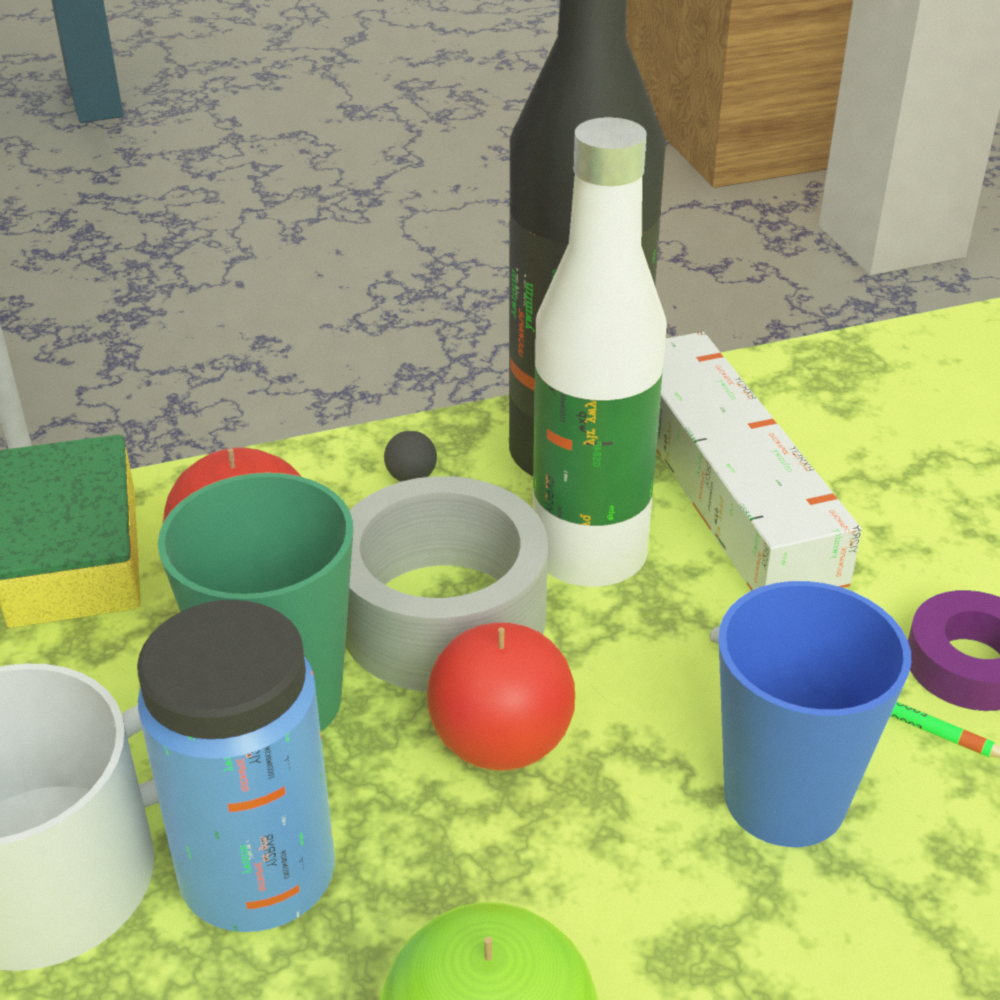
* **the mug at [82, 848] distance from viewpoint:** 54.3 cm.
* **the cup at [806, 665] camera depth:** 62.0 cm.
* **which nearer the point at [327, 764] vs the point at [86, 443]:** The point at [327, 764].
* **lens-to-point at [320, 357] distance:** 237.8 cm.
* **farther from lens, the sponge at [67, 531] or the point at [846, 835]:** The sponge at [67, 531].
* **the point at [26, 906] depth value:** 54.3 cm.
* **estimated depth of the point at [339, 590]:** 61.1 cm.
